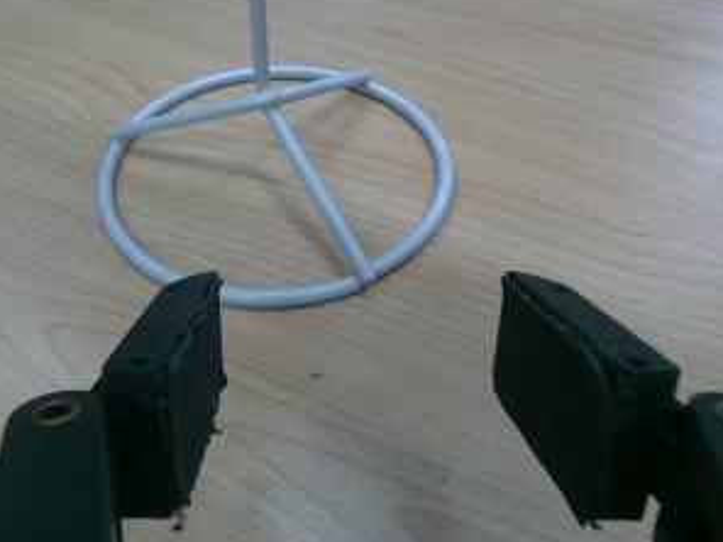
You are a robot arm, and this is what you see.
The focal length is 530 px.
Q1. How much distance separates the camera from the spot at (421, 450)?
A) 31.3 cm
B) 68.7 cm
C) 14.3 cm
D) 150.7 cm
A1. C) 14.3 cm

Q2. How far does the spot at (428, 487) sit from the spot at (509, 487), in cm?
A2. 2.1 cm

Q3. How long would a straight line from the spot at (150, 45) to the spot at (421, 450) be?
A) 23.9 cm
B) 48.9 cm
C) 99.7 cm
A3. A) 23.9 cm

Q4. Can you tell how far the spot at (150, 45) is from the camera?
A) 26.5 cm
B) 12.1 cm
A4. A) 26.5 cm

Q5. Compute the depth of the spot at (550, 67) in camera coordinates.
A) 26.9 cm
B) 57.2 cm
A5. A) 26.9 cm

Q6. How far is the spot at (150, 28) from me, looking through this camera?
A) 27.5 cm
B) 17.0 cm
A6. A) 27.5 cm

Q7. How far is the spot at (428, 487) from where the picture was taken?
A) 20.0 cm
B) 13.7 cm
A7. B) 13.7 cm

